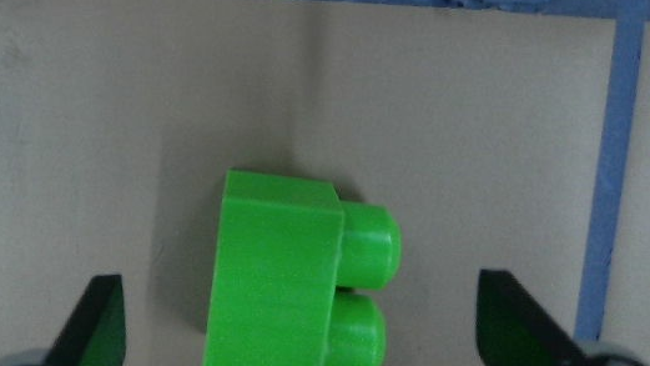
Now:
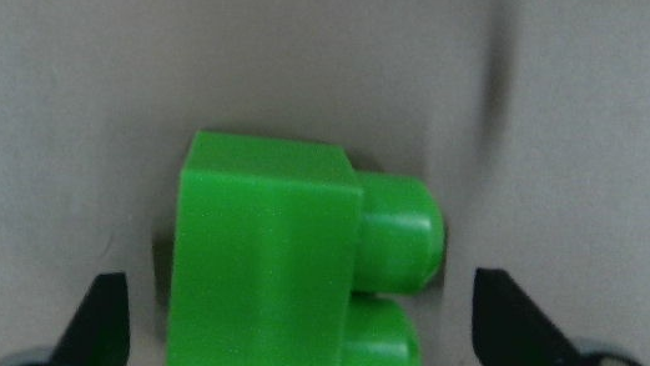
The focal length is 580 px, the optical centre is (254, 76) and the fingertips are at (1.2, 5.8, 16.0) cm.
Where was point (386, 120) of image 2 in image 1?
[363, 163]
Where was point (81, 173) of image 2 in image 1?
[142, 199]
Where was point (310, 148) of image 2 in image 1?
[308, 183]
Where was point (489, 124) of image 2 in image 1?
[437, 168]
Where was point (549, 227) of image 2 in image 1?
[482, 244]
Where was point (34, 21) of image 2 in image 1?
[114, 89]
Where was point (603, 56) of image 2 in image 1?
[517, 122]
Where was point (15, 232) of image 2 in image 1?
[91, 243]
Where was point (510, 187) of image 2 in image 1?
[453, 214]
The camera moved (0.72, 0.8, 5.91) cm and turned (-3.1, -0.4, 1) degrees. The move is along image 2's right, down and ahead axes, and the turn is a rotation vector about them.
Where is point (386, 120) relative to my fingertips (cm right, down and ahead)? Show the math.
Same point in image 1: (363, 163)
Lens distortion: small
With the camera's turn undone = (363, 163) rotated by (3.1, 0.4, -1) degrees = (368, 129)
Disparity in x = 368 - 386 = -18 px
Pixels from centre = 368 - 254 = 114 px
Depth = (focal length * move right - pixels from centre * move ahead) / disparity = (580 * 0.72 - 114 * 5.91) / (-18) = (417.6 - 673.74) / (-18) = -256.14 / (-18) = 14.2 cm
Right of the camera = (x - centre x) * depth / focal length = (386 - 254) * 14.2 / 580 = 3.2 cm
Down from the camera = (y - centre y) * depth / focal length = (120 - 76) * 14.2 / 580 = 1.1 cm
Offset = (right, down, depth) - fingertips = (3.2, 1.1, 14.2) - (1.2, 5.8, 16.0) = (2.0, -4.7, -1.8) cm
Would closing now pinch that exact spot? no
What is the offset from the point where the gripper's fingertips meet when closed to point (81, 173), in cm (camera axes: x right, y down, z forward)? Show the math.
Same point in image 1: (142, 199)
Lens distortion: small
With the camera's turn undone = (142, 199) rotated by (3.1, 0.4, -1) degrees = (149, 168)
Disparity in x = 149 - 81 = 68 px
Pixels from centre = 149 - 254 = -105 px
Depth = (focal length * move right - pixels from centre * move ahead) / disparity = (580 * 0.72 - (-105) * 5.91) / 68 = (417.6 - (-620.55)) / 68 = 1038.15 / 68 = 15.3 cm
Right of the camera = (x - centre x) * depth / focal length = (81 - 254) * 15.3 / 580 = -4.6 cm
Down from the camera = (y - centre y) * depth / focal length = (173 - 76) * 15.3 / 580 = 2.6 cm
Offset = (right, down, depth) - fingertips = (-4.6, 2.6, 15.3) - (1.2, 5.8, 16.0) = (-5.8, -3.2, -0.7) cm
Would closing now pinch that exact spot? no
